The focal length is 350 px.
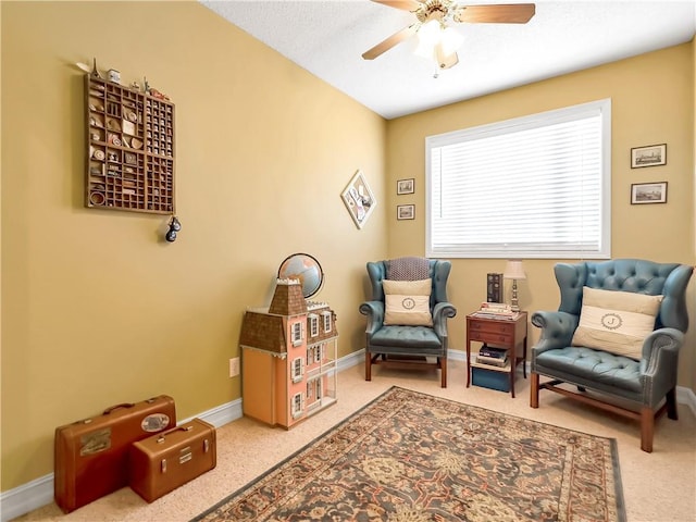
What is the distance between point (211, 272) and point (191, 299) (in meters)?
0.22

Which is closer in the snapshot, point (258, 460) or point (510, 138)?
point (258, 460)

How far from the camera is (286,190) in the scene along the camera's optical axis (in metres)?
2.93

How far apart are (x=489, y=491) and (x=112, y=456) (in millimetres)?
1862

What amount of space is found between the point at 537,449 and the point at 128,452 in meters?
2.26

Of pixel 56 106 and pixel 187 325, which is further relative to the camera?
pixel 187 325

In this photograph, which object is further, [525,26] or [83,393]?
[525,26]

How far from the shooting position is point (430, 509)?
1602 millimetres

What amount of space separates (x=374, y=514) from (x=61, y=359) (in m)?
1.67

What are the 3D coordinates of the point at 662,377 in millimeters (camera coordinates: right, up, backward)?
(1933, -718, -2148)

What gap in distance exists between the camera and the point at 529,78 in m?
3.26

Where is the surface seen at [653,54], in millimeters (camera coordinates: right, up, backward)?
(2462, 1663, -2824)

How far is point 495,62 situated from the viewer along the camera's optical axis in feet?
9.73

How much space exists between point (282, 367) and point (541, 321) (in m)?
1.95

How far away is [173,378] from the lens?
2184 mm

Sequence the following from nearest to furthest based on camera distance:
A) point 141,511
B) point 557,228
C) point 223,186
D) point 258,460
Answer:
point 141,511 → point 258,460 → point 223,186 → point 557,228

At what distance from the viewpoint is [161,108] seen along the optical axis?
2.05 metres

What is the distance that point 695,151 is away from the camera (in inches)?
102

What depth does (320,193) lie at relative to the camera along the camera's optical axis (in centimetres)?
328

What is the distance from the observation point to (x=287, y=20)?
2436 millimetres

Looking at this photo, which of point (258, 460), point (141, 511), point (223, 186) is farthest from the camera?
point (223, 186)

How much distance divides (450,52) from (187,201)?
1.87 meters

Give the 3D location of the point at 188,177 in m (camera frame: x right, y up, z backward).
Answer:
(-1.01, 0.53, -2.23)
